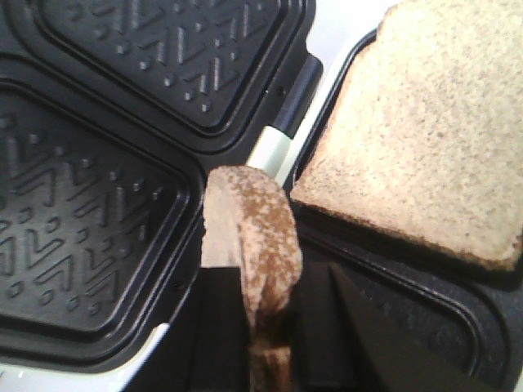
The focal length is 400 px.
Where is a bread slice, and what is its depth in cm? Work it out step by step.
Location: (249, 224)
Edge pixels: (252, 167), (252, 369)
Size in the image = 369 - 167 = 202 px
Real size ~ 5.9 cm
Depth = focal length * real size / size in the image = 400 * 5.9 / 202 = 11.7 cm
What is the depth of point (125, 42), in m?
0.187
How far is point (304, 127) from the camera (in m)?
0.244
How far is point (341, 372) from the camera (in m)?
0.080
